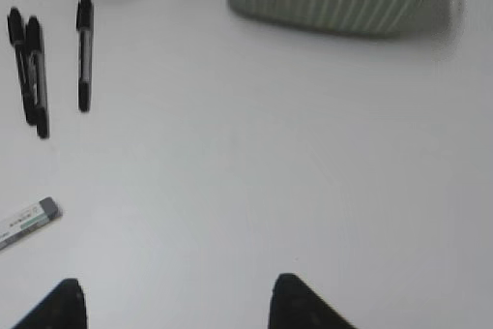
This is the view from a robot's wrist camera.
**Question:** If the pen holder at 345,16 swapped spots with whatever lies at the centre of the frame, would the pen holder at 345,16 head left or right?
**Answer:** Left.

**Question:** If only the left half of the picture were blacked out, would the eraser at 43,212 be mostly blacked out too?
**Answer:** Yes.

**Question:** If this image were displayed normally, would the eraser show up on the left or right half?
**Answer:** Left.

